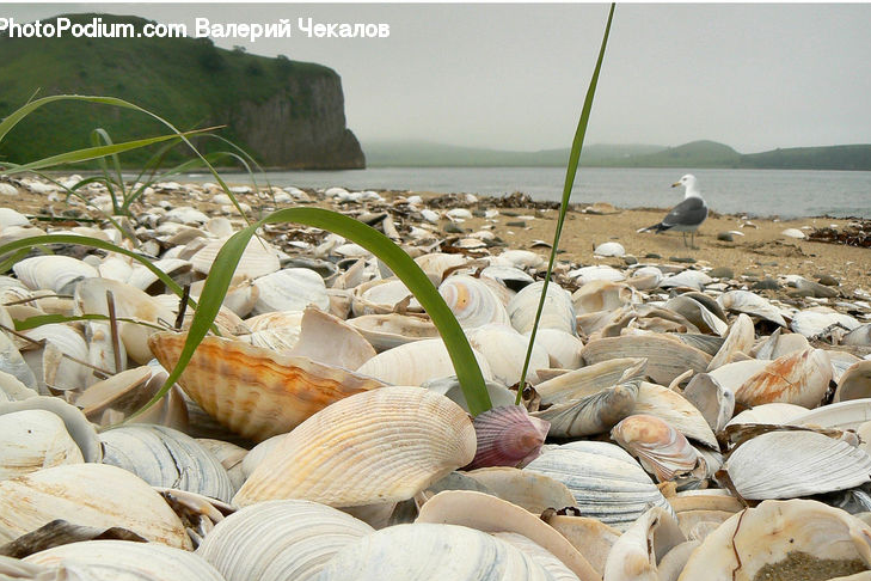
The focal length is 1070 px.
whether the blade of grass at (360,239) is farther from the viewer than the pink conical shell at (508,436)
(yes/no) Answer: no
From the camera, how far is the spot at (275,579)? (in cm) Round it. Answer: 32cm
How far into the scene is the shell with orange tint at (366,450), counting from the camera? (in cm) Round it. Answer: 39cm
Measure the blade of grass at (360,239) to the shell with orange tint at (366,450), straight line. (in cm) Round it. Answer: 8cm
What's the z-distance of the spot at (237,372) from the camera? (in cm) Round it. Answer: 42cm
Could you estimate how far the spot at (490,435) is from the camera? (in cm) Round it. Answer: 42cm
